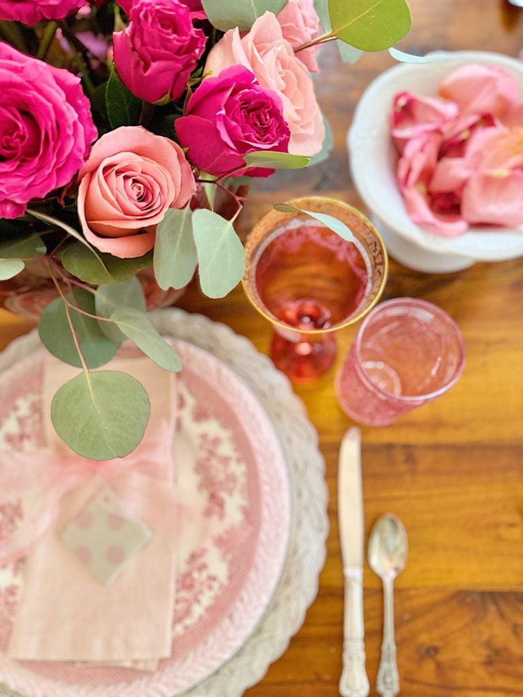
The pink drinking glass at (x=312, y=282) is approximately 10cm in width.
The pink textured tumbler at (x=400, y=360) is approximately 8cm in width.
Between the blush pink rose at (x=274, y=77) and the polka dot gift tag at (x=105, y=536), the more distant from the lens is the polka dot gift tag.
For the pink napkin at (x=70, y=583) versus the blush pink rose at (x=274, y=77), the larger object is the pink napkin.
The breadth of the spoon bowl at (x=387, y=546) is about 3cm.
